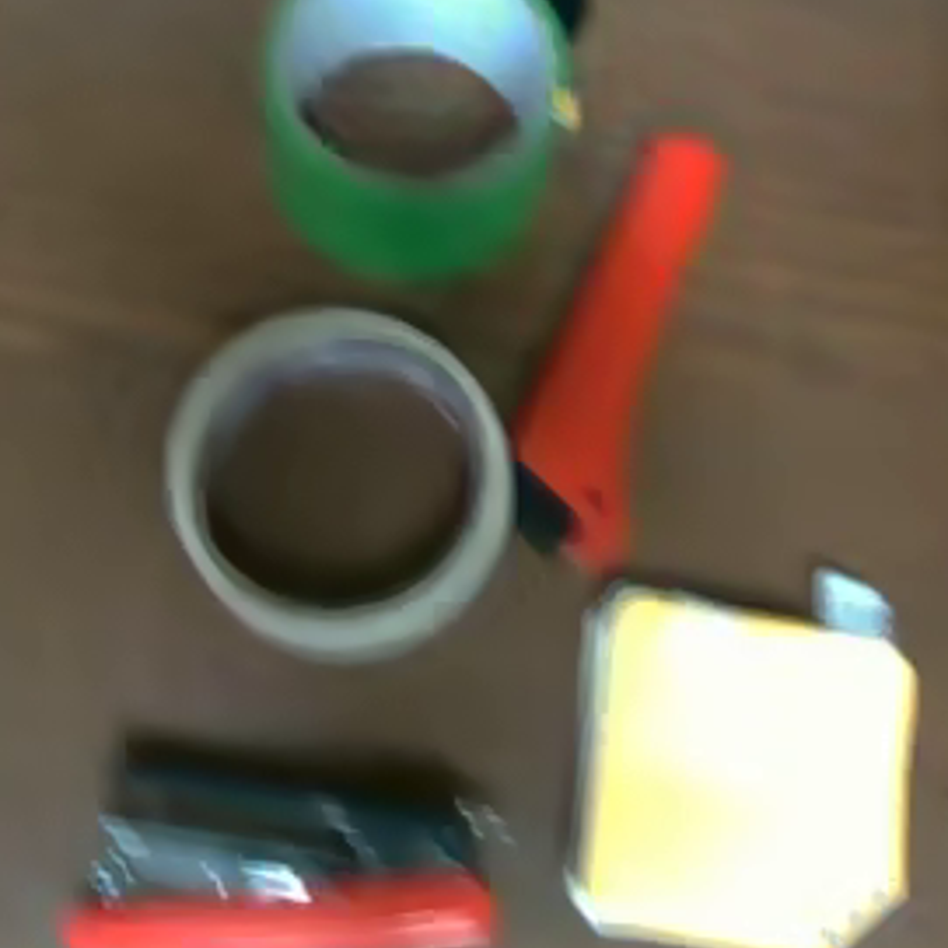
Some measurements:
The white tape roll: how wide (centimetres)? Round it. Roughly 10cm.
